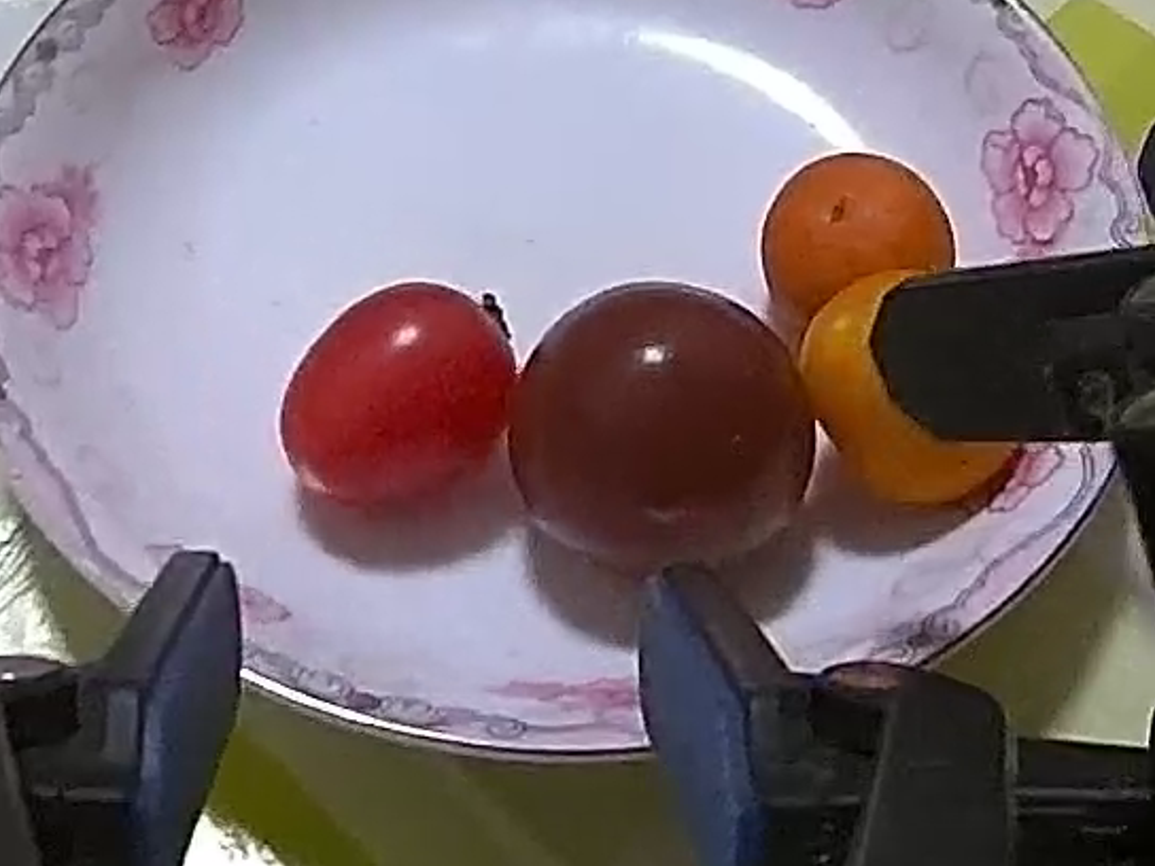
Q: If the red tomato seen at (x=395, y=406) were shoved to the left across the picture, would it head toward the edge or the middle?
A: the edge
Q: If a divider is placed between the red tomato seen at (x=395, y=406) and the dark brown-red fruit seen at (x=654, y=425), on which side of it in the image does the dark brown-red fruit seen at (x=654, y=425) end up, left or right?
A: right
